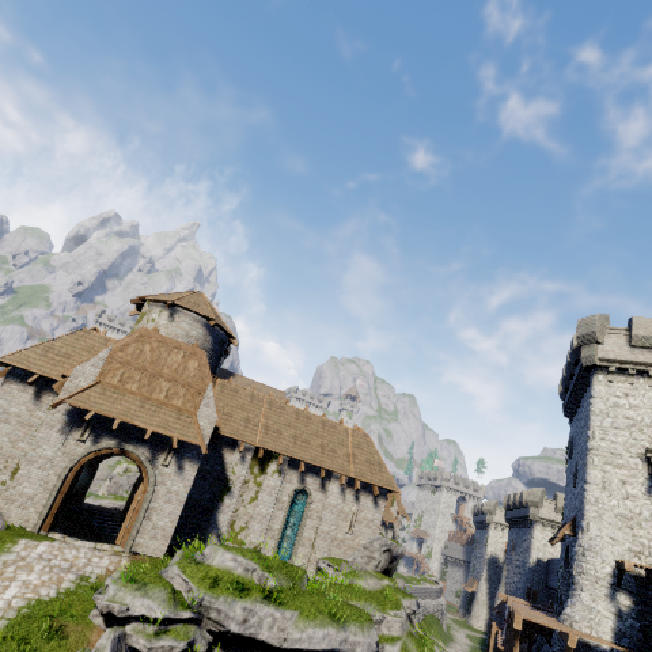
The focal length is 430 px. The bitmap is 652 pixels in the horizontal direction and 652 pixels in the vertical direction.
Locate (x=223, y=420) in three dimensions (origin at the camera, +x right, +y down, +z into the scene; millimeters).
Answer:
(-5541, 5267, 23828)

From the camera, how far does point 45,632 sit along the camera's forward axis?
11821 millimetres

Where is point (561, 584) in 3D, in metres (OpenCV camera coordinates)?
(14.67, 16.17, 25.26)

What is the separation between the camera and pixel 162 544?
18487 mm

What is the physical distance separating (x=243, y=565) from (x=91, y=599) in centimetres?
467

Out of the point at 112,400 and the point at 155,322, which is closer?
the point at 112,400

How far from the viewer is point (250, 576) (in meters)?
14.8

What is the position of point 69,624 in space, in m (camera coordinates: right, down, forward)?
(-7.29, 8.57, 12.39)

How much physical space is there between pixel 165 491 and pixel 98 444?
339 centimetres

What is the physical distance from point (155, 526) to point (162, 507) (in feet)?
2.58

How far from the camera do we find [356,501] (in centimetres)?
2544

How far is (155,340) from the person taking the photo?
2083 cm

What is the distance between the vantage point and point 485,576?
5946 cm

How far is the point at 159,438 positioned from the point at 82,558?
5382 millimetres

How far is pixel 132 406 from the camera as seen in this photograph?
19320mm

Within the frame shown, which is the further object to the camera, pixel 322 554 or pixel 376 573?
pixel 322 554

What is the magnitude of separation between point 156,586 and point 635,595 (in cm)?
2121

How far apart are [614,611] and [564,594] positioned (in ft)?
23.7

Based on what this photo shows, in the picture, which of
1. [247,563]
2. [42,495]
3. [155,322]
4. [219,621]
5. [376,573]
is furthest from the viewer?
[155,322]

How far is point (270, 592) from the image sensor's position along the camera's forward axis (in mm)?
14408

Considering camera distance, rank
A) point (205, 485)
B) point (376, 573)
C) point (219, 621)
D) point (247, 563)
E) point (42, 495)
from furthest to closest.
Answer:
point (205, 485) → point (376, 573) → point (42, 495) → point (247, 563) → point (219, 621)

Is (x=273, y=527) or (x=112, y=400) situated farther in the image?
(x=273, y=527)

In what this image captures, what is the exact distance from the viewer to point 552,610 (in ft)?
94.1
